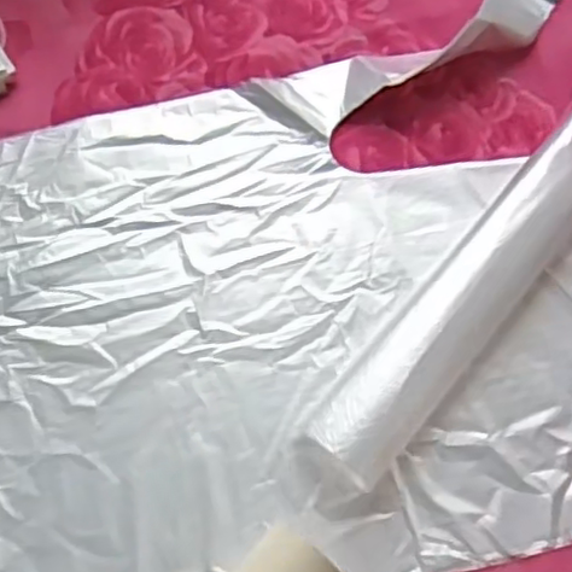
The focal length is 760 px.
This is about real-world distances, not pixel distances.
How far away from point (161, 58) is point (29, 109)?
0.093 metres

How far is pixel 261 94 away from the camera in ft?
1.581

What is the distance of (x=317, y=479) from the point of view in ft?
1.325

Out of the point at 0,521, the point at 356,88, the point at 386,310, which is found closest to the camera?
the point at 0,521

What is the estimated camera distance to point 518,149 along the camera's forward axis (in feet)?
1.568

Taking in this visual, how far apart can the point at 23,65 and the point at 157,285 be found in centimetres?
18.3

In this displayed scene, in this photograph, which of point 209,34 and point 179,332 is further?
point 209,34

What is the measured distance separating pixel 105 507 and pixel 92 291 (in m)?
0.121

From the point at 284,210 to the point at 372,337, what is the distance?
0.309ft

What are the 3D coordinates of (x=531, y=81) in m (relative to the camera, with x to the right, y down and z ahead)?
(0.158, -0.133, 0.496)

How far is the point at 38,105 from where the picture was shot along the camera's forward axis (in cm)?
47.8

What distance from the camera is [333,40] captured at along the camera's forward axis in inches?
19.86

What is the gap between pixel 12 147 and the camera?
1.533ft

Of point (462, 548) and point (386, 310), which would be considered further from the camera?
point (386, 310)

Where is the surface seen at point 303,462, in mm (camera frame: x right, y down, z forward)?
(9, 93, 408)

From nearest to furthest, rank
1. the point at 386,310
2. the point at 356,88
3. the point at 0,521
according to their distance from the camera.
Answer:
the point at 0,521, the point at 386,310, the point at 356,88

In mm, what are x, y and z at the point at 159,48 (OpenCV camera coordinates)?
(-85, -160, 500)

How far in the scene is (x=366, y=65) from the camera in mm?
492

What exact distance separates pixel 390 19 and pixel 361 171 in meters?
0.118

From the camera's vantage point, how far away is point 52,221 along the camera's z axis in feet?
1.481

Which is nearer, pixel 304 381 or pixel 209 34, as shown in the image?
pixel 304 381

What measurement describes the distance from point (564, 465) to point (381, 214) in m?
0.169

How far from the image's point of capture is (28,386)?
41.7 cm
